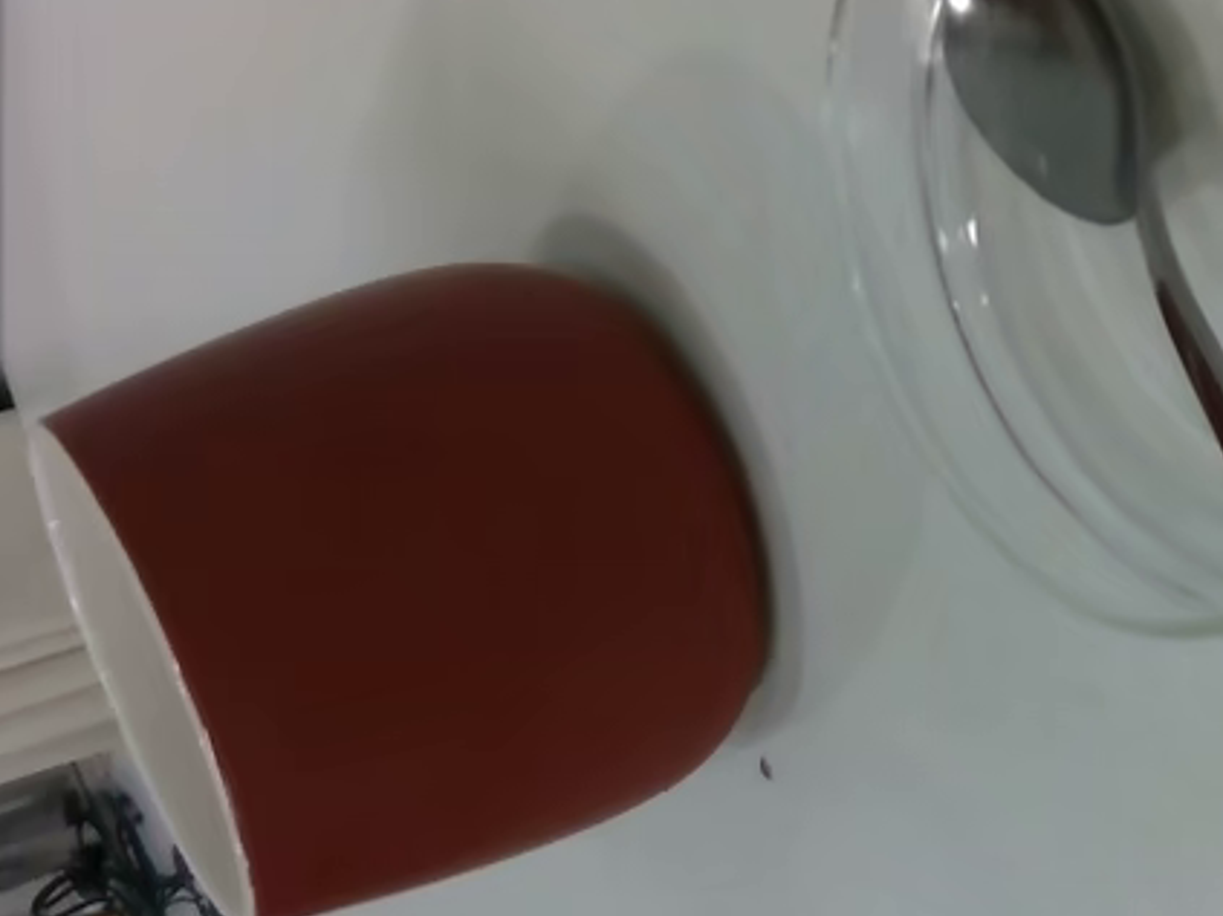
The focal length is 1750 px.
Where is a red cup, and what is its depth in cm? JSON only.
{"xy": [409, 550], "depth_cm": 24.2}
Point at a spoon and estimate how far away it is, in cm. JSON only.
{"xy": [1059, 79], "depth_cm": 17.0}
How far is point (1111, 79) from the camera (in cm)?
16.7
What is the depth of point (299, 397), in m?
0.246
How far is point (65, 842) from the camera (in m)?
2.010
